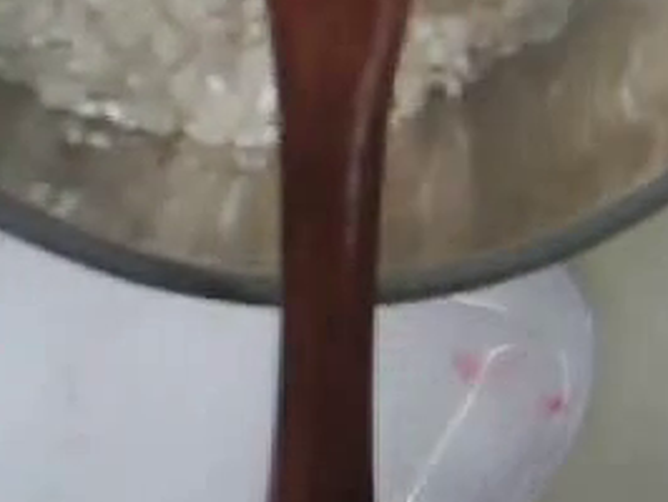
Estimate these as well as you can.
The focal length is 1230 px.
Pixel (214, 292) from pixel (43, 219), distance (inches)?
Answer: They're about 0.7 inches apart.
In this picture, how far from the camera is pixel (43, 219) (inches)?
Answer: Around 4.0 inches.
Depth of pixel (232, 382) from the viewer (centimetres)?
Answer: About 18.5 centimetres.
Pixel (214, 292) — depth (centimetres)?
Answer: About 11.2 centimetres from the camera.
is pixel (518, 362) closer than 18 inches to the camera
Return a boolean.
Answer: True
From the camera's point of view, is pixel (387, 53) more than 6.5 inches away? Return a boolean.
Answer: False
